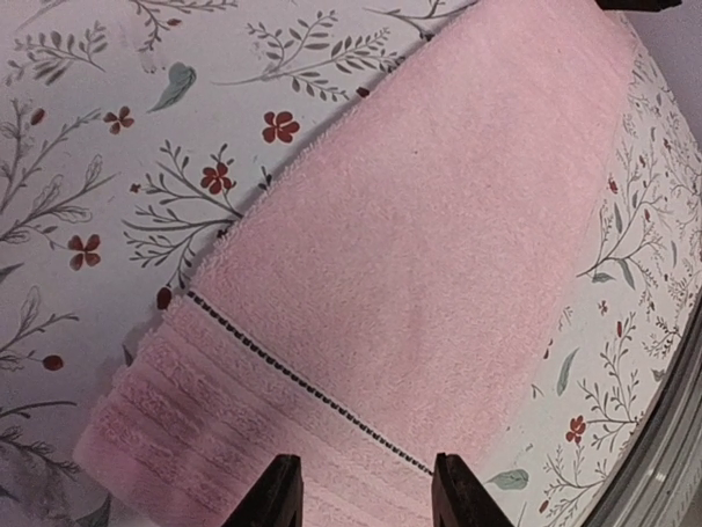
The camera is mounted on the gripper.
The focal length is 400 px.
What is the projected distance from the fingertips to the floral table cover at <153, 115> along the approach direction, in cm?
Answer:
Looks like 8.7 cm.
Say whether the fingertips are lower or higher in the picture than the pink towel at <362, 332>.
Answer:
The fingertips are lower in the picture.
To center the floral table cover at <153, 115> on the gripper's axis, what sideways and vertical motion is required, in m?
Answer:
Shift 0.087 m to the left and 0.086 m up.
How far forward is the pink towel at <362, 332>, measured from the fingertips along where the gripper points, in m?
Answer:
Roughly 0.069 m.
